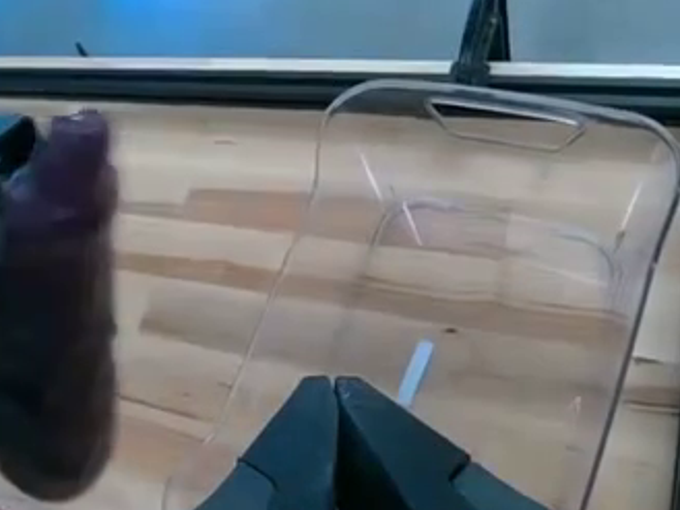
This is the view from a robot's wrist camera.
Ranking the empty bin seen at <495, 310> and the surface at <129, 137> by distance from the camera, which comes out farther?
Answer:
surface at <129, 137>
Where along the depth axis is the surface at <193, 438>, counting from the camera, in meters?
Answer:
0.415
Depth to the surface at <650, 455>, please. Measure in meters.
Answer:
0.349
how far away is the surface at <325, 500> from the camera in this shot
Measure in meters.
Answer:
0.066
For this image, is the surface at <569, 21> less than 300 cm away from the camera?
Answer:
yes
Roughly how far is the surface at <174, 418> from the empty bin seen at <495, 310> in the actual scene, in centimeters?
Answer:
21.1
